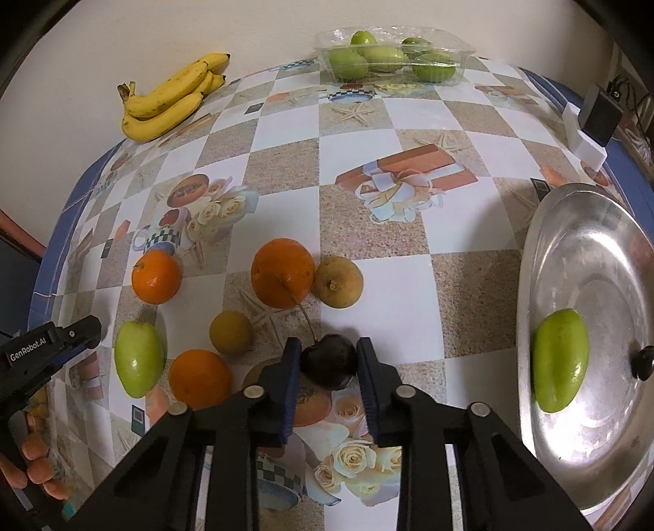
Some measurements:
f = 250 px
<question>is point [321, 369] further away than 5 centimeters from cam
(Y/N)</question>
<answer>Y</answer>
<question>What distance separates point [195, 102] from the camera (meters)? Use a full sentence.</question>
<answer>The distance between the lens and point [195, 102] is 0.272 meters.</answer>
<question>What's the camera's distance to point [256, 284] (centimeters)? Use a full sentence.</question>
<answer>The camera is separated from point [256, 284] by 12.7 centimeters.</answer>
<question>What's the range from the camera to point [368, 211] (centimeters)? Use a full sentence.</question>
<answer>The distance between the lens and point [368, 211] is 15.8 centimeters.</answer>
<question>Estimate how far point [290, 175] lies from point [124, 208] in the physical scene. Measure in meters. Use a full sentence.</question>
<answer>The real-world distance between point [124, 208] and point [290, 175] is approximately 0.231 meters.</answer>
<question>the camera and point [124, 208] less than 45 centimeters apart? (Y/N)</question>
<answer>Y</answer>
